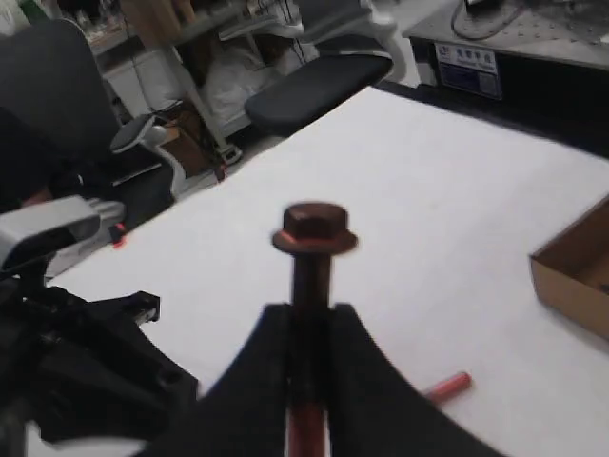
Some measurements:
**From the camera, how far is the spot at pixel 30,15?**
250.6 centimetres

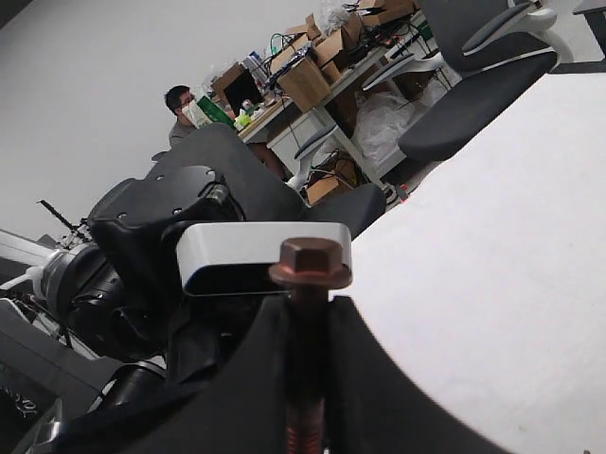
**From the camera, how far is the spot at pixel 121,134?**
345.2 centimetres

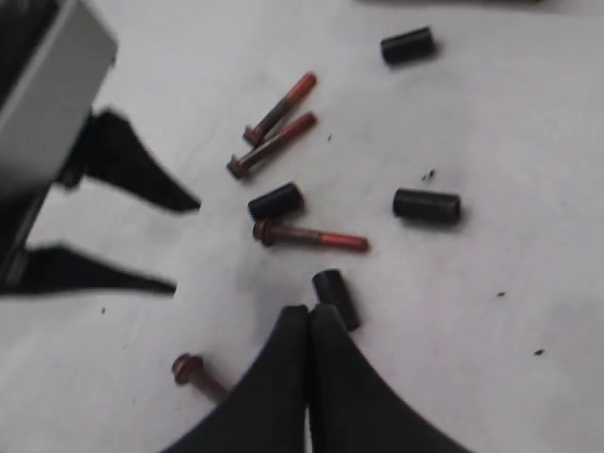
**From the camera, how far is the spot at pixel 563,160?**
24.1 centimetres

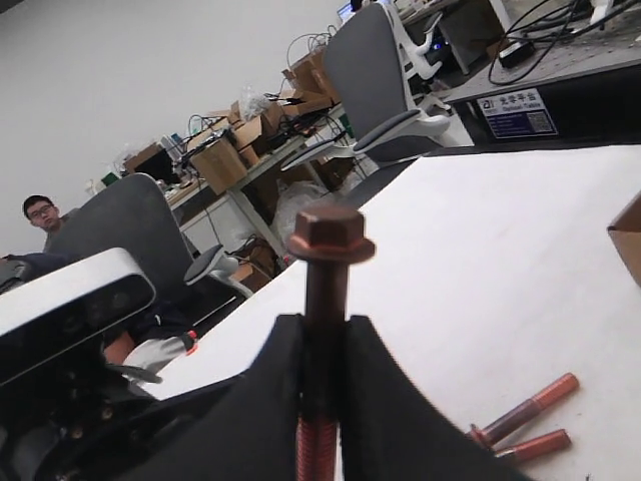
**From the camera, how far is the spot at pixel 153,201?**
148.8 centimetres

